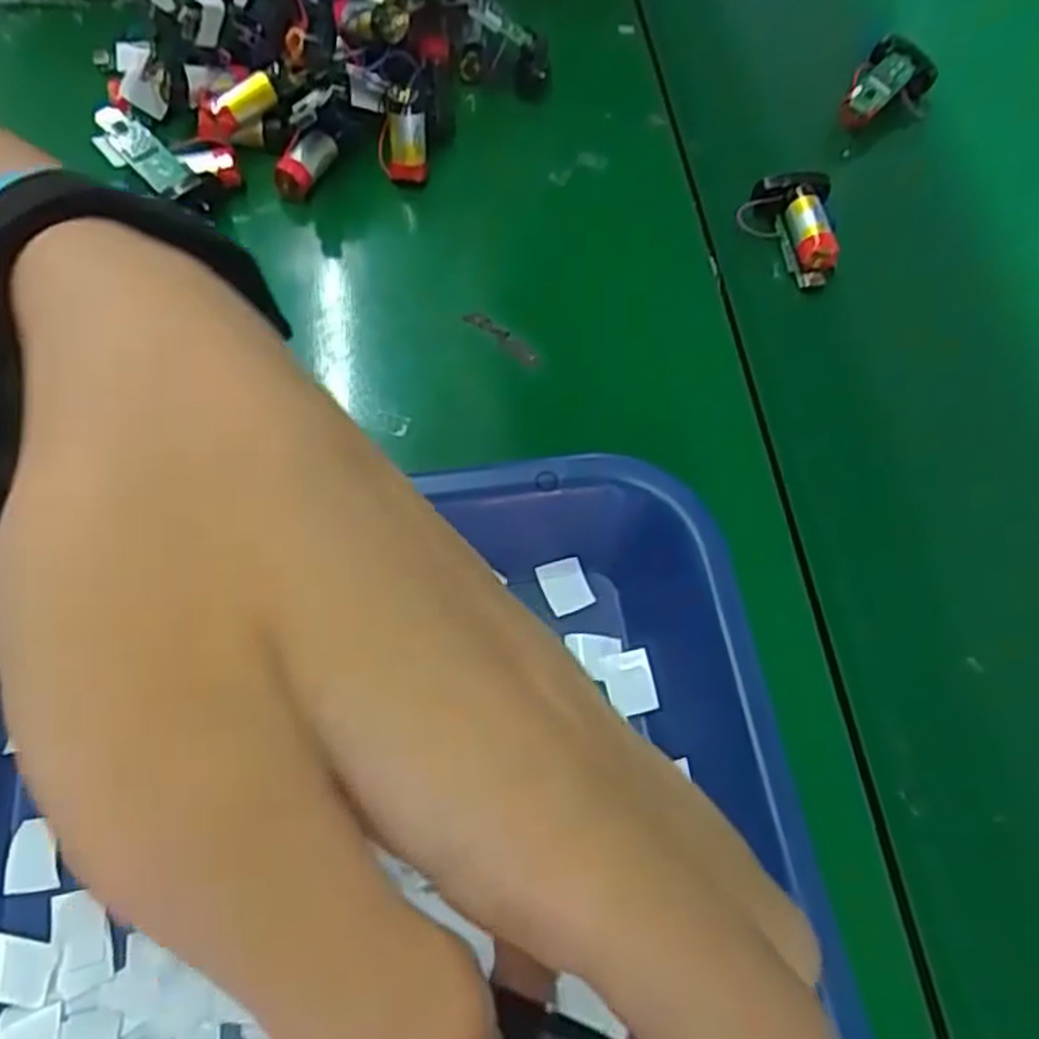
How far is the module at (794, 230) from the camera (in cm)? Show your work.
Opposite edges: (800, 172), (801, 290)
True size ≈ 5.1 cm
Size in the image = √((801 - 800)² + (290 - 172)²) = 118 px
Focal length ≈ 820 px
Depth = focal length · true size / size in the image = 820 · 5.1 / 118 = 35.4 cm
